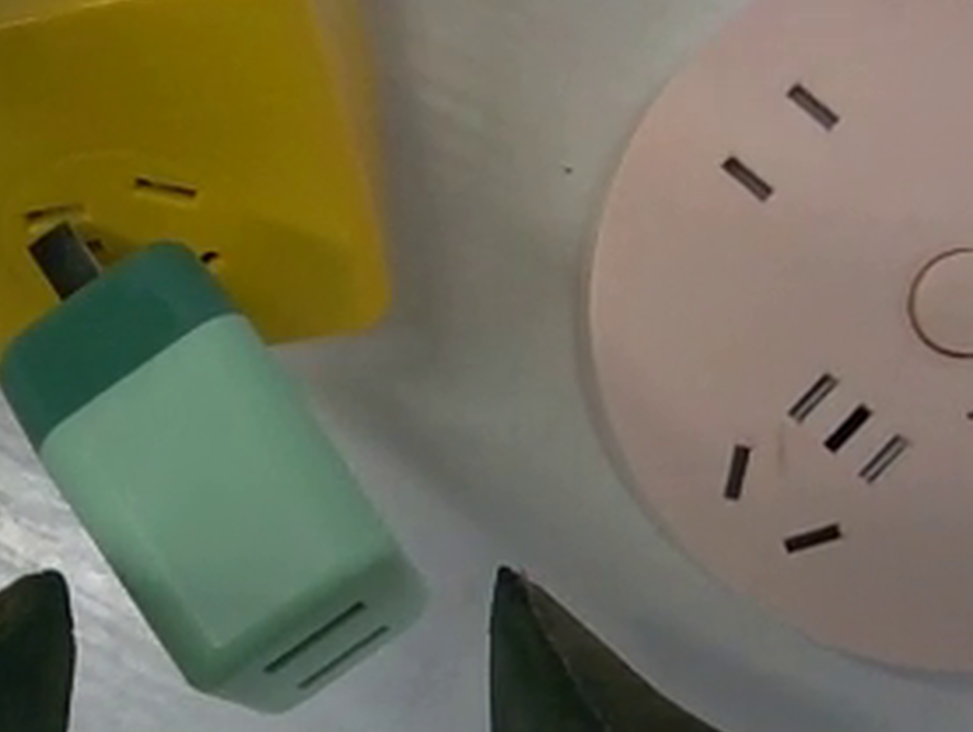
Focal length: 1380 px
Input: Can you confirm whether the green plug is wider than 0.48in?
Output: Yes
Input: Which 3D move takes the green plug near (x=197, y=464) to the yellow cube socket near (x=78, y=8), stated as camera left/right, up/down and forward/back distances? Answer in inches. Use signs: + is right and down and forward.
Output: -1, -2, 0
